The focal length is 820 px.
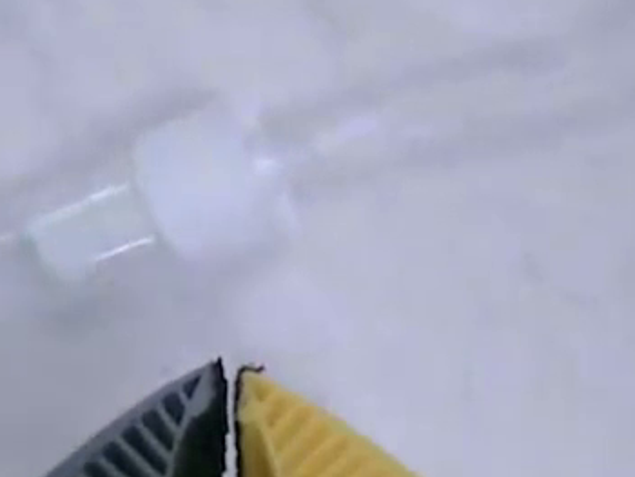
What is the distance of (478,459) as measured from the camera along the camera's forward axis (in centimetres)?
16.9

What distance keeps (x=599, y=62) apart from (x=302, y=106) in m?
0.05

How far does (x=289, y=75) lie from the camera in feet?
0.46

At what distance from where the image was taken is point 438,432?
0.17 metres

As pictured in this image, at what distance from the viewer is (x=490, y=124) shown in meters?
0.15

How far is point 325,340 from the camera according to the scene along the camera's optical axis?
0.16m

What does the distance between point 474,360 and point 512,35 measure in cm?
6.1

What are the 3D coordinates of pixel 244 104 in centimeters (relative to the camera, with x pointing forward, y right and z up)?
(14.2, -1.3, 2.3)

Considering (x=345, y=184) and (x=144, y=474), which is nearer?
(x=144, y=474)

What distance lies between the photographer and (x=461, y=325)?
0.516 feet

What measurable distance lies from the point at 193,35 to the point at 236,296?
0.156 ft

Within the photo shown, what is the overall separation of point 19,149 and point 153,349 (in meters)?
0.04

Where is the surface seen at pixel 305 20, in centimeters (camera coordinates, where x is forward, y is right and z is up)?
(13.9, -0.2, 3.7)

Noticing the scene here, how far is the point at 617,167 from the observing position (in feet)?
0.50

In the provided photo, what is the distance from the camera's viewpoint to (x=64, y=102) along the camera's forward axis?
0.14 m

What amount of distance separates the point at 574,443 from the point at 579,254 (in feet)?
0.14

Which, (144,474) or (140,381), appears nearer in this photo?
(144,474)

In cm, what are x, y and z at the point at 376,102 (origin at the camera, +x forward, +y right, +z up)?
(14.3, 1.0, 2.4)

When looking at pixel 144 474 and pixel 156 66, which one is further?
pixel 156 66

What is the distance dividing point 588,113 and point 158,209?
7.9cm

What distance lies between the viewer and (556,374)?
16.4cm
